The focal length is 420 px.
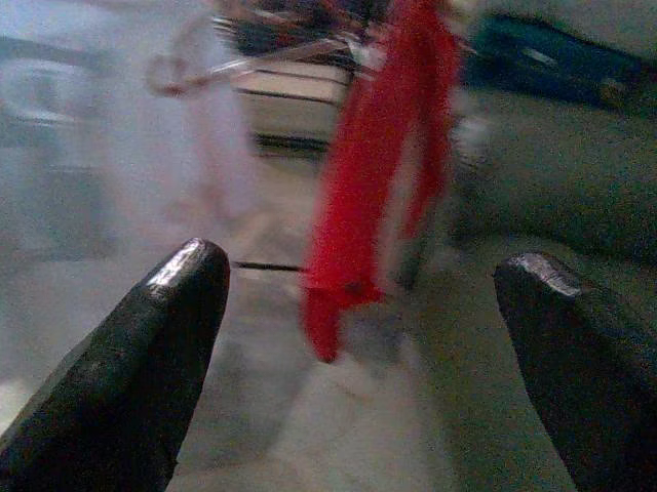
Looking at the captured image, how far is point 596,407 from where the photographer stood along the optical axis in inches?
2.64

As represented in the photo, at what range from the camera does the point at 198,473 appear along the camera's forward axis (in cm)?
76.2

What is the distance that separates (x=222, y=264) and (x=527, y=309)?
0.220 ft

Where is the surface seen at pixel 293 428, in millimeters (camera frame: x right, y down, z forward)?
(-68, 369, 819)

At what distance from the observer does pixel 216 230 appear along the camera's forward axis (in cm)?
63.9

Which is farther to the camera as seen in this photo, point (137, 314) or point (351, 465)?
point (351, 465)

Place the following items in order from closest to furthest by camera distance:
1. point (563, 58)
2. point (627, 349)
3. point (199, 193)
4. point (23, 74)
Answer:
1. point (627, 349)
2. point (23, 74)
3. point (199, 193)
4. point (563, 58)

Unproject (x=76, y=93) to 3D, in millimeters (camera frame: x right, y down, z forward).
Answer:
(-262, -156, 430)

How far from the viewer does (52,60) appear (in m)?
0.41

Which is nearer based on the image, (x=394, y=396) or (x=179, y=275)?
(x=179, y=275)

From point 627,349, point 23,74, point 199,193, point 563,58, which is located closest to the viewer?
point 627,349

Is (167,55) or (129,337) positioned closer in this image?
(129,337)

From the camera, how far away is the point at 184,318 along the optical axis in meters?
0.07

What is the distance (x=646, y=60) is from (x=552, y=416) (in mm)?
1078

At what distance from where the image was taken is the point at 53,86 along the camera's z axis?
41.3 centimetres

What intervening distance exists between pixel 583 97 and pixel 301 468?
967 millimetres

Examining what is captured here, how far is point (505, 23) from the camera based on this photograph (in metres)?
0.85

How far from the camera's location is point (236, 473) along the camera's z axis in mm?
766

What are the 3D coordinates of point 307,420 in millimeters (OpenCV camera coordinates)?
(-40, 358, 831)

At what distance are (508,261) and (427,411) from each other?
33.82 inches

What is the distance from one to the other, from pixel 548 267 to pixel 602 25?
1012mm

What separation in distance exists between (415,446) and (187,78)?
2.492 ft

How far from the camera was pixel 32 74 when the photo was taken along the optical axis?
396 millimetres
